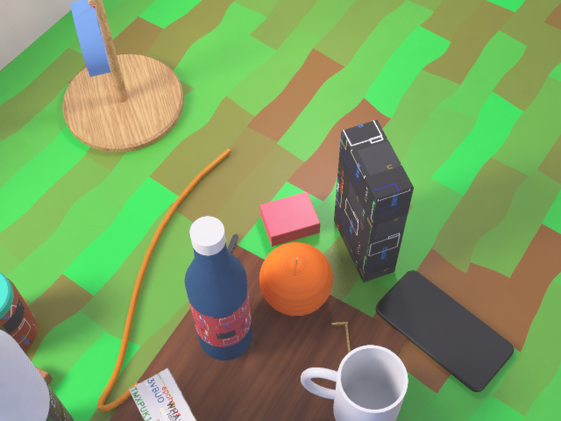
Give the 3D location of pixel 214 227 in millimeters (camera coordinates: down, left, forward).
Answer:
(15, 58, 722)

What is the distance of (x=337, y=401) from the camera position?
2.697 feet

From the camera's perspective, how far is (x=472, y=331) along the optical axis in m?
0.910

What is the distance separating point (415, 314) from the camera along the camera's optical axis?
0.922 m

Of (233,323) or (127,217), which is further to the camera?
(127,217)

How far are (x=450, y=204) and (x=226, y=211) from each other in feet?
0.893

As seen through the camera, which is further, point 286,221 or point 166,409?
point 286,221

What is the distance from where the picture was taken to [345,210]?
923mm

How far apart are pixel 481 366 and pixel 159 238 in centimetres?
39.4

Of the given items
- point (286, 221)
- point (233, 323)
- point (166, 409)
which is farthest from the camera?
point (286, 221)

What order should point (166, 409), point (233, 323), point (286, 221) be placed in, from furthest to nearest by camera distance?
point (286, 221), point (233, 323), point (166, 409)

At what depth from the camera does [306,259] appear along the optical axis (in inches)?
34.77

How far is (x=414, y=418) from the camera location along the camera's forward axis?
86.9cm

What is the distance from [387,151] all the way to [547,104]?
0.362 m

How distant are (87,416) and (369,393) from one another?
0.299 metres

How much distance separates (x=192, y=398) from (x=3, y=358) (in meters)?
0.284

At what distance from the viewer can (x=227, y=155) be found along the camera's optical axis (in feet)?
3.435

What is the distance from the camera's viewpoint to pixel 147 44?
1147 mm

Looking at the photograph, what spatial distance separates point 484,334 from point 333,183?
0.847 feet

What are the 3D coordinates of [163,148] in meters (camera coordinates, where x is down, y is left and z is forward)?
(-0.079, 0.149, 1.054)

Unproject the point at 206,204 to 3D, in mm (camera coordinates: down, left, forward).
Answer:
(-7, 90, 1009)

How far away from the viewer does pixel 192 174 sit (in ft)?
3.387

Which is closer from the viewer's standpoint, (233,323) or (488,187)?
(233,323)
